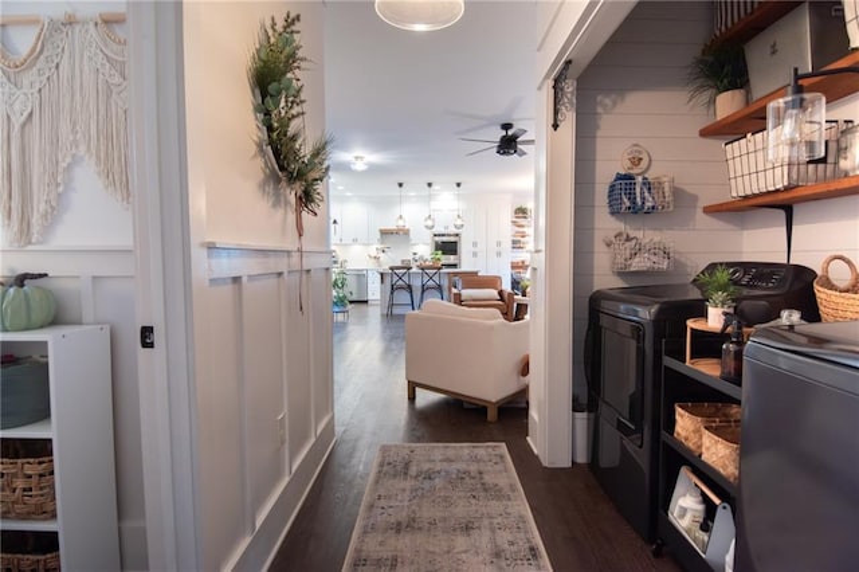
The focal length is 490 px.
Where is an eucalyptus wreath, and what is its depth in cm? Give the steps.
Position in the image: (286, 114)
Edge pixels: (270, 20), (302, 232)
Size in pixels = sqrt((302 - 270)^2 + (232 - 20)^2) = 214 px
Actual size: about 72.8 cm
Depth = focal length * actual size / size in pixels = 490 * 72.8 / 214 = 166.7 cm
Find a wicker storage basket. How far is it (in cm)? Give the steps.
Position in the image: (699, 419)
Edge pixels: (674, 431), (738, 406)
Size in pixels = sqrt((738 - 674)^2 + (431 - 406)^2) = 69 px
Actual size: about 22.0 cm
Depth = focal length * actual size / size in pixels = 490 * 22.0 / 69 = 156.2 cm
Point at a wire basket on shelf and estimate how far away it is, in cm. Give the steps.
Position in the image: (777, 175)
Edge pixels: (728, 172), (836, 156)
Size in pixels = sqrt((836 - 728)^2 + (172 - 156)^2) = 109 px
Actual size: about 38.6 cm
Depth = focal length * actual size / size in pixels = 490 * 38.6 / 109 = 173.5 cm
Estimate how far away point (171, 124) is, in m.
1.21
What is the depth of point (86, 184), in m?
1.50
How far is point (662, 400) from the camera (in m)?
1.66
